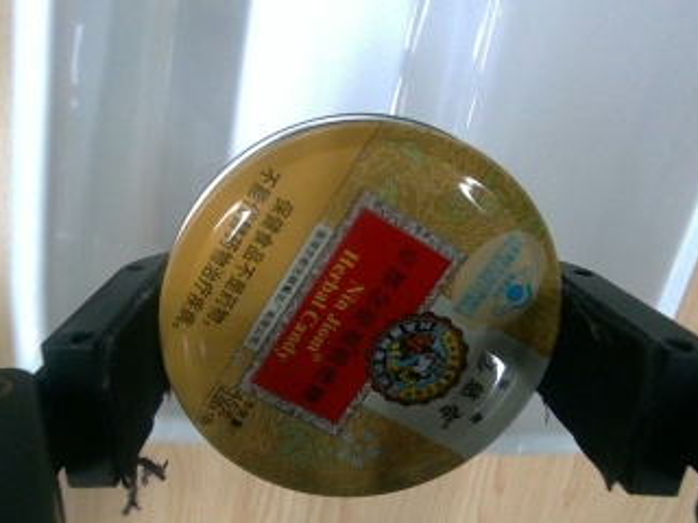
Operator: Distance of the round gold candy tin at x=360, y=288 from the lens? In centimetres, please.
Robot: 6.7 centimetres.
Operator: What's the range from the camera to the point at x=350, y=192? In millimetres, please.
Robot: 63 millimetres.
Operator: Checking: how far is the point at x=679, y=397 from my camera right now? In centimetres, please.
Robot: 6.9 centimetres.
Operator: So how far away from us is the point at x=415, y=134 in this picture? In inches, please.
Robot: 2.5 inches.
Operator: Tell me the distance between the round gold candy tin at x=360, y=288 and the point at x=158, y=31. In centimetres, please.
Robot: 18.8 centimetres.
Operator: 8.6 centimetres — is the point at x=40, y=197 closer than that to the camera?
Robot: Nope.
